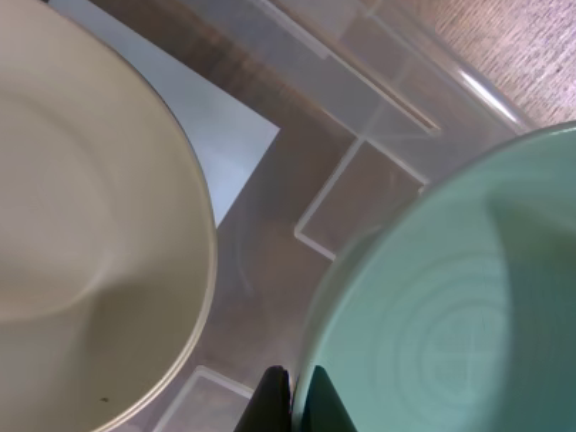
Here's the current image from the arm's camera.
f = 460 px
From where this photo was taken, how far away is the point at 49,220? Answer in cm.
The point at 49,220 sits about 22 centimeters away.
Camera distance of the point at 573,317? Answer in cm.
That's 14 centimeters.
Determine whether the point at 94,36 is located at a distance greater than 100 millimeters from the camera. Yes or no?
yes
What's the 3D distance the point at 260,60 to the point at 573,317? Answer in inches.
It comes to 7 inches.
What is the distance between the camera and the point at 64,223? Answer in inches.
Estimated at 9 inches.
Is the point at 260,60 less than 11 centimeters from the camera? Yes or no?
no
